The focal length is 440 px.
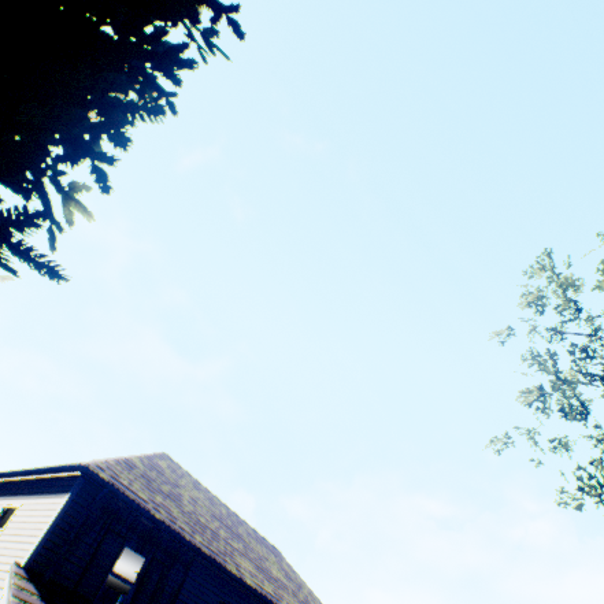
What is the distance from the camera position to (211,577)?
516 inches

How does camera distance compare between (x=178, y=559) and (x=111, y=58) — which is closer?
(x=111, y=58)

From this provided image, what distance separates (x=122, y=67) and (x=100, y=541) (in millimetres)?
11793

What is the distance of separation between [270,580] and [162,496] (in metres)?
6.68

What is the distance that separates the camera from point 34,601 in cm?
849

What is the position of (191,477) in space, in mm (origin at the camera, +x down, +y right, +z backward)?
(8261, -5203, -19461)

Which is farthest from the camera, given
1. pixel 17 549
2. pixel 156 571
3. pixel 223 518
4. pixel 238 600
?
pixel 223 518

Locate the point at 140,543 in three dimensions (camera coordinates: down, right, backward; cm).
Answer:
(681, -456, -1149)

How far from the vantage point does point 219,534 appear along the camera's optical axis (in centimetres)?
1576

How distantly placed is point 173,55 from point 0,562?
12194 mm

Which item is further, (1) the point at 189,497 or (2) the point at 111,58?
(1) the point at 189,497

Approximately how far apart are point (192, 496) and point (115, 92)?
17850 mm

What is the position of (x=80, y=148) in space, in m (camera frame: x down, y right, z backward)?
(-0.63, -0.95, -1.96)

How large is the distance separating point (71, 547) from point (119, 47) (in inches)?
456

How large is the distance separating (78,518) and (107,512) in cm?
79

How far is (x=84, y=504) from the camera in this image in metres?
10.6

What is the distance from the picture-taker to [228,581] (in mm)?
13582

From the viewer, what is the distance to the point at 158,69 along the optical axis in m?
2.56

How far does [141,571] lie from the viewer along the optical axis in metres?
11.3

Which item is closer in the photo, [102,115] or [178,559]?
[102,115]

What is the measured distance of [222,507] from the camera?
65.5 ft

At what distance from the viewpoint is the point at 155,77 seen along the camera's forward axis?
3.01 m

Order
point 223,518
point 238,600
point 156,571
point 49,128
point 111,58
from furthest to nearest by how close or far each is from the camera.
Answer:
1. point 223,518
2. point 238,600
3. point 156,571
4. point 111,58
5. point 49,128
